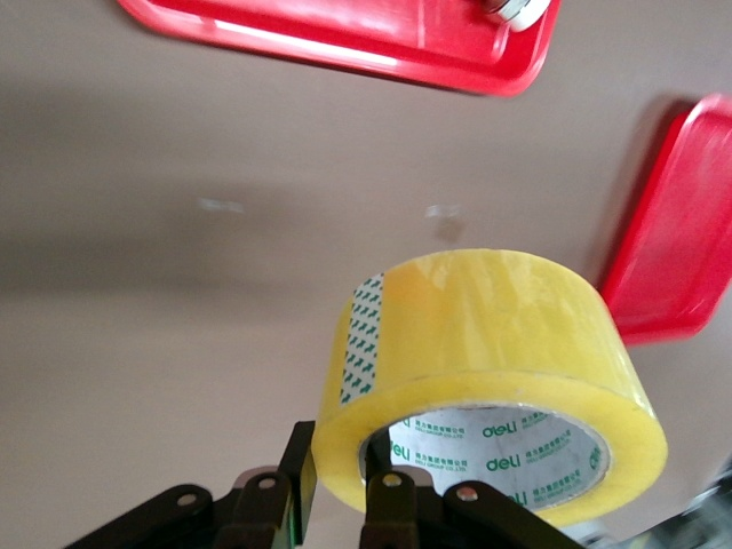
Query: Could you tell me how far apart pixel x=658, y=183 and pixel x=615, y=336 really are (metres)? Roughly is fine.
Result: 0.49 metres
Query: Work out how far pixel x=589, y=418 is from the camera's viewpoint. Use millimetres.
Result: 114 millimetres
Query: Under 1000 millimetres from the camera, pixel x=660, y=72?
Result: Yes
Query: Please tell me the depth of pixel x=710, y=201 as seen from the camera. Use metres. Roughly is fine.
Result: 0.59 metres
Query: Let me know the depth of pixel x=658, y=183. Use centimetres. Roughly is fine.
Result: 52 centimetres
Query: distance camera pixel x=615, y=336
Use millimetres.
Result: 132 millimetres
